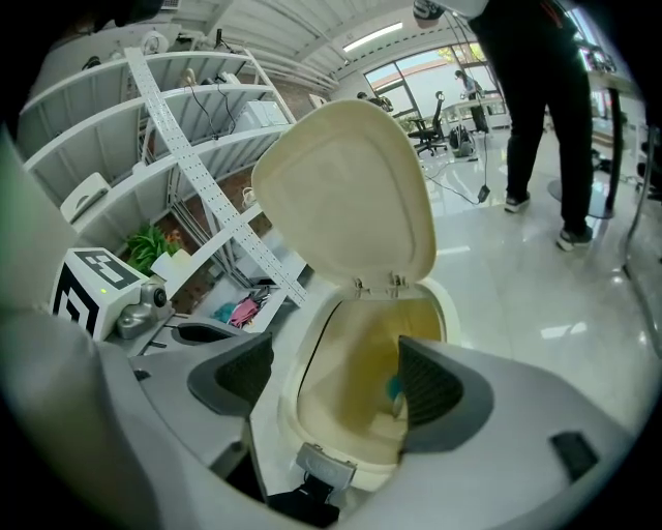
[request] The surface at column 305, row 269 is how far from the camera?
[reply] About 122.4 centimetres
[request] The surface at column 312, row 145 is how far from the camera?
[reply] About 12.3 centimetres
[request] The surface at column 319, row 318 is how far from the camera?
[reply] About 26.0 centimetres
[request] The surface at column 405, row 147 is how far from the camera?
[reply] About 9.9 centimetres
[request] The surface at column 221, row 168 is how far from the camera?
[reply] About 94.7 centimetres
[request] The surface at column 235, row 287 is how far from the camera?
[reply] About 116.4 centimetres
